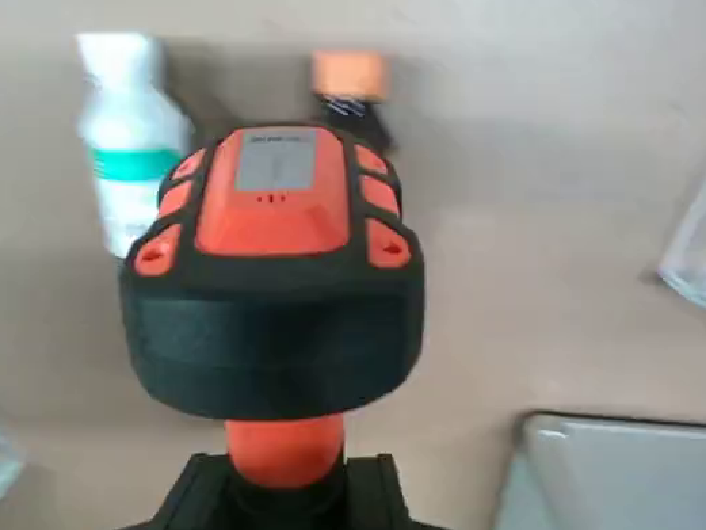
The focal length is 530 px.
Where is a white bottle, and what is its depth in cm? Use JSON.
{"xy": [136, 133], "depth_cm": 22.9}
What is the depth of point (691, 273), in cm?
27.2
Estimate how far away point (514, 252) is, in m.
0.28
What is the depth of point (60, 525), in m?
0.43
